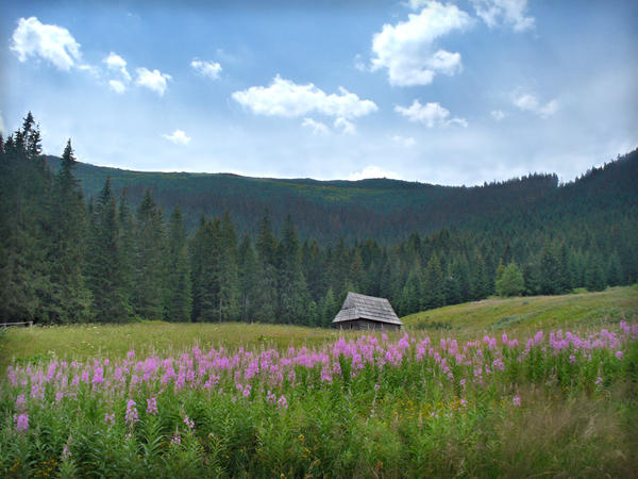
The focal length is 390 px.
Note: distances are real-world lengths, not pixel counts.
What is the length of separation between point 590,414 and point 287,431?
4058mm

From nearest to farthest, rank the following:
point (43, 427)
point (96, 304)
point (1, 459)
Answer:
1. point (1, 459)
2. point (43, 427)
3. point (96, 304)

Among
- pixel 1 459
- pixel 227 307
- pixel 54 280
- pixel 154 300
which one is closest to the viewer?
pixel 1 459

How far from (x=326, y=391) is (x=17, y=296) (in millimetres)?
9924

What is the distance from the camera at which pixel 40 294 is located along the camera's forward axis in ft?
94.5

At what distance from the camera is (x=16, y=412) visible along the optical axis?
16.7 ft

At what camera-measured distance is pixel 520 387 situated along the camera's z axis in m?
7.07

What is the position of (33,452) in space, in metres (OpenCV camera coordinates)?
(-3.28, 2.45, 4.49)

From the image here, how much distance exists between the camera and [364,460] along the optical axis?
178 inches

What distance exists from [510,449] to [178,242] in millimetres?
61178

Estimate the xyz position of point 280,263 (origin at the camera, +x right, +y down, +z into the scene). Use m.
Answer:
(-7.57, 4.67, 76.12)

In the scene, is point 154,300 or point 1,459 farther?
point 154,300

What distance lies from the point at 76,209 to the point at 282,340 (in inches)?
993

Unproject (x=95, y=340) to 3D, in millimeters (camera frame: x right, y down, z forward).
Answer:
(-9530, 4278, 16609)

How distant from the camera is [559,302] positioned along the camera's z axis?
39281 mm

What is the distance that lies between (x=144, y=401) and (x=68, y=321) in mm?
30755

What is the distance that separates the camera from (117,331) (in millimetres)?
21844

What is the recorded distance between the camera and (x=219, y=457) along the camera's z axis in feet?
16.3

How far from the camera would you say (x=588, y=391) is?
6.65 m

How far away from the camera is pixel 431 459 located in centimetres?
449

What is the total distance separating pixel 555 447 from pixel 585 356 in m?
3.96

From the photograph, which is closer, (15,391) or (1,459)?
(1,459)

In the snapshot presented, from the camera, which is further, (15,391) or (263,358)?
(263,358)
